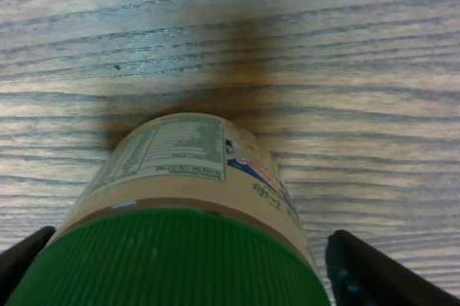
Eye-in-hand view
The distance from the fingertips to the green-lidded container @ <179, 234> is 3.7 cm.
